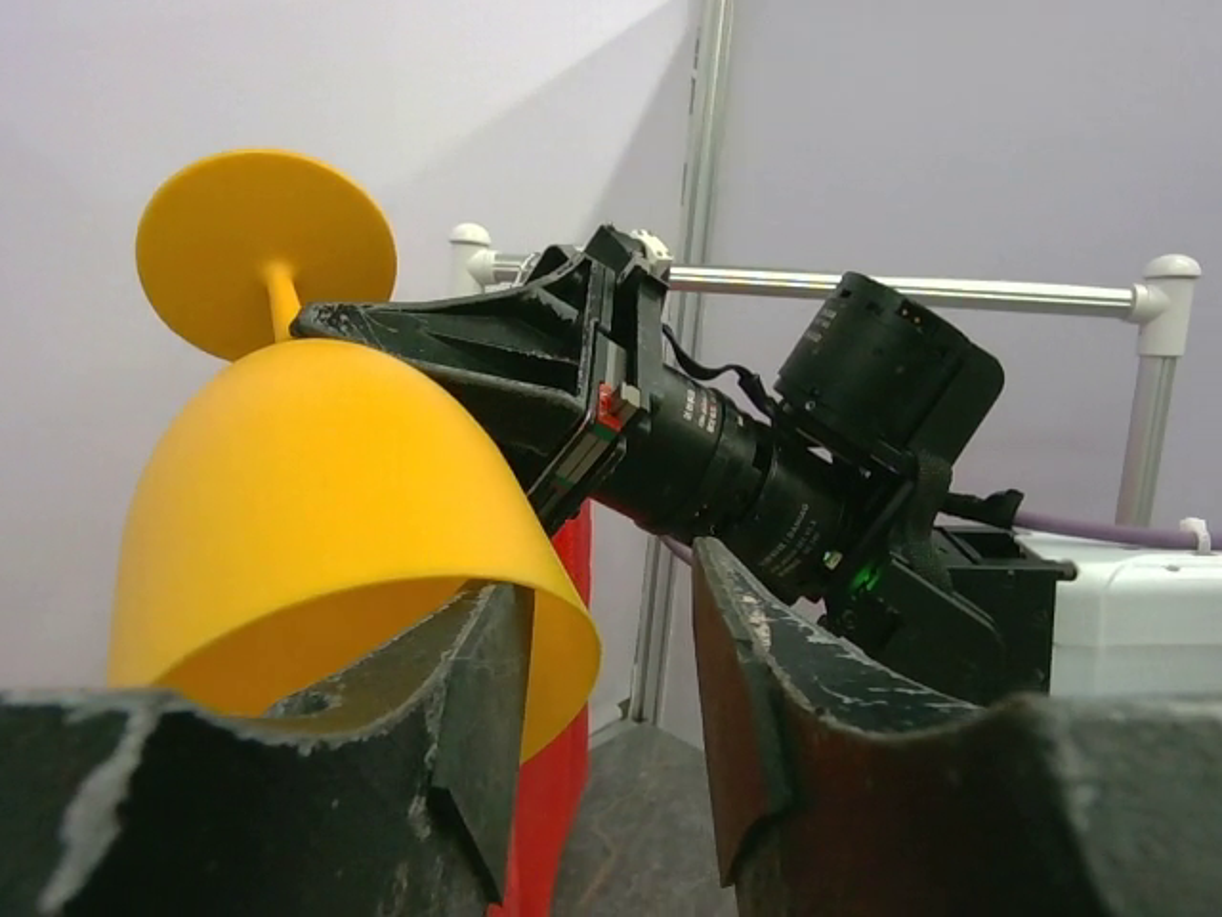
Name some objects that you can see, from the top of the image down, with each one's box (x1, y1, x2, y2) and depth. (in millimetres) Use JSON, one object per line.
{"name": "metal pipe rack", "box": [453, 224, 1201, 525], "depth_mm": 470}
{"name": "red cloth", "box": [487, 504, 592, 917], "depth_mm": 579}

